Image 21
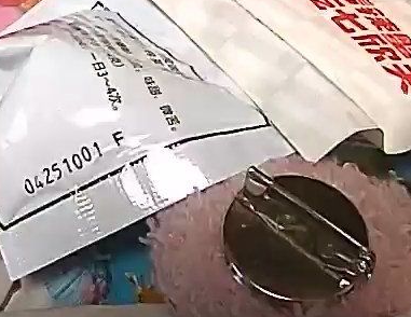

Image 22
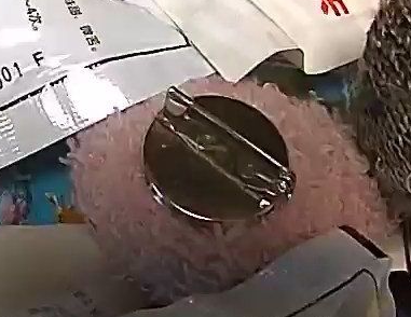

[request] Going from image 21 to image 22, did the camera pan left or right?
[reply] Right.
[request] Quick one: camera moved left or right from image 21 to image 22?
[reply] Right.
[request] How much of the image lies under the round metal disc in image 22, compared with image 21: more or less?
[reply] More.
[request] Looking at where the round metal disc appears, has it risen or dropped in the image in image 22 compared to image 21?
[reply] Risen.
